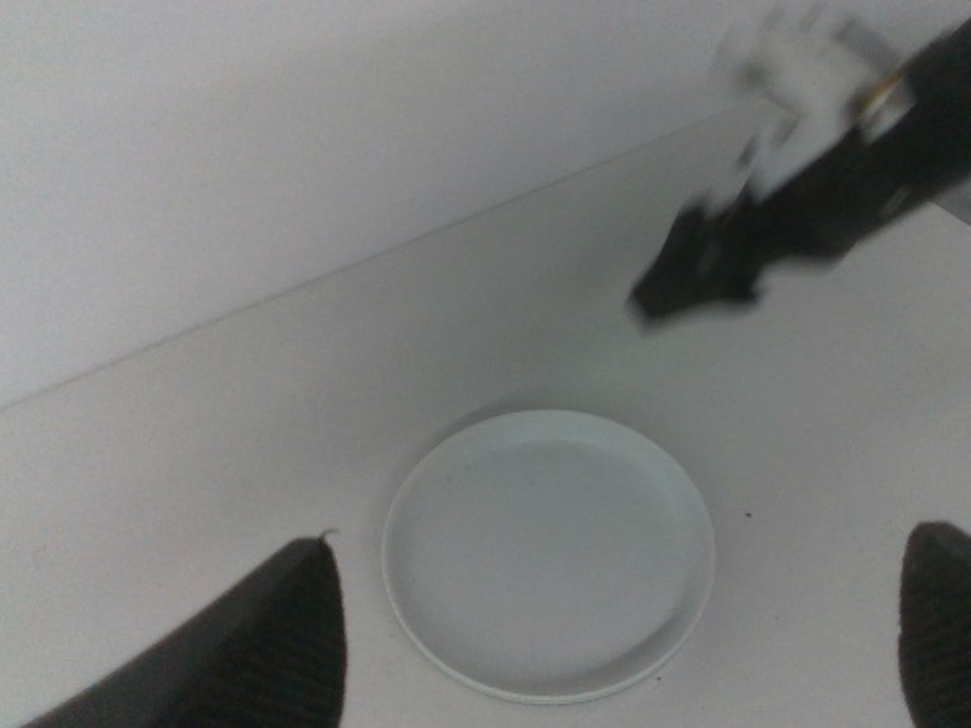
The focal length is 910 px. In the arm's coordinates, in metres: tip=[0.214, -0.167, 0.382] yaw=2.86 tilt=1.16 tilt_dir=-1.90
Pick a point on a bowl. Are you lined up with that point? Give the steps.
Bowl: pixel (549, 547)
Going straight down, the gripper lands: below the picture
Error right in the picture: about -0.001 m
Error up in the picture: about 0.243 m
Picture right, in the arm's axes = (cos(yaw), sin(yaw)) = (cos(2.86), sin(2.86)) = (-0.961, 0.278)
Picture up, in the arm's axes = (-sin(yaw), cos(yaw)) = (-0.278, -0.961)
Move = error right * picture right + error up * picture up = -0.001 * (-0.961, 0.278) + 0.243 * (-0.278, -0.961) = (-0.067, -0.234) m
Goal = tip + move = (0.214, -0.167) + (-0.067, -0.234) = (0.147, -0.401) m
Distance to move = sqrt((-0.067)^2 + (-0.234)^2) = 0.243 m
Lined up (within 0.02 m)? 0.243 >= 0.02, so no
